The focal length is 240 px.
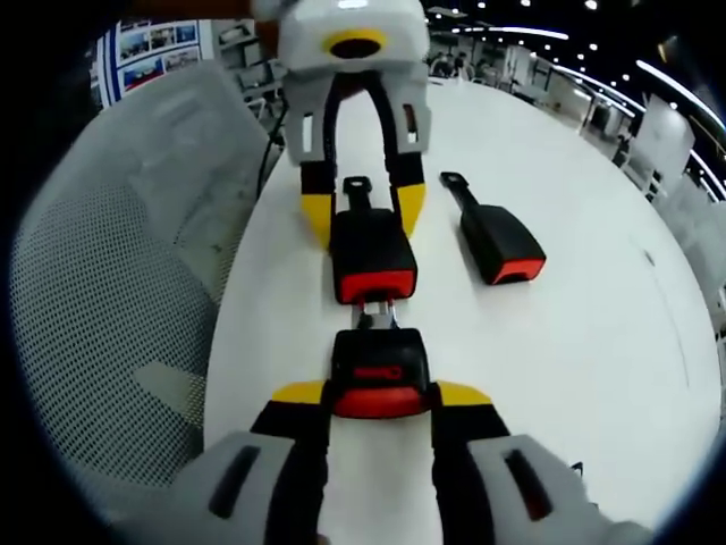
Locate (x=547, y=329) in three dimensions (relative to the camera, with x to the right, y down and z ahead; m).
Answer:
(0.133, 0.039, 0.143)

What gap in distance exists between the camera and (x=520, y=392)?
0.119 m

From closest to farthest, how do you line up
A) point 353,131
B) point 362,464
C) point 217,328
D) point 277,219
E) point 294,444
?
point 294,444
point 362,464
point 217,328
point 277,219
point 353,131

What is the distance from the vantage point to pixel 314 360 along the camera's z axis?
0.134 m

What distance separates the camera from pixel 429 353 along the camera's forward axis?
0.137 m

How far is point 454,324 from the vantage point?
0.148 metres

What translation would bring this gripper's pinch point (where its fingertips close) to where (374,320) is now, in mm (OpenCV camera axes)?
(-1, -37, 14)

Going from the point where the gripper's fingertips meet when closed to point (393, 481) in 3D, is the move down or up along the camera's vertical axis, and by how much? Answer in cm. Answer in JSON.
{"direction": "down", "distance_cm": 4.6}

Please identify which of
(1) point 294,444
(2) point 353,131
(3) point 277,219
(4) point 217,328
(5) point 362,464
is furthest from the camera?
(2) point 353,131

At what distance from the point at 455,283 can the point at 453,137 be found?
303 millimetres

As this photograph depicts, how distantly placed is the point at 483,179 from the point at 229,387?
12.81 inches

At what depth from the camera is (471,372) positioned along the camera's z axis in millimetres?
129

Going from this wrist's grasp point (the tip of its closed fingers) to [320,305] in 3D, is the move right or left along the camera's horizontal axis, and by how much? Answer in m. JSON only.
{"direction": "left", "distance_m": 0.037}

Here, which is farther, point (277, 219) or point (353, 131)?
point (353, 131)

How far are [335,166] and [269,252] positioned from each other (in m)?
0.086

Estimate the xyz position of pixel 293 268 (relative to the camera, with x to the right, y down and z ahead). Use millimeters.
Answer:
(-58, -7, 173)

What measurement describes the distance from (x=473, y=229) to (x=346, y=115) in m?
0.385

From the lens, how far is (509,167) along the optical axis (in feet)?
0.944

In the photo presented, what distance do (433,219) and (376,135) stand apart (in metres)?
0.210

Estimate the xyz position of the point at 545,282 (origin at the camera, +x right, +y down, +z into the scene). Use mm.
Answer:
(150, 3, 168)

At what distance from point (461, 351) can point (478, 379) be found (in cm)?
2.1

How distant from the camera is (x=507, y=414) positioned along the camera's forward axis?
0.111m

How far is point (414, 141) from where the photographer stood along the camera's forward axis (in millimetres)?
142

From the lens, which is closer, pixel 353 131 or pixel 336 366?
pixel 336 366

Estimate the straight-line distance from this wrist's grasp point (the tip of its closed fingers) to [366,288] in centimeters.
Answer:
5.9

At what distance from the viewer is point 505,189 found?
24.8 cm

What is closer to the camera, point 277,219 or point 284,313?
point 284,313
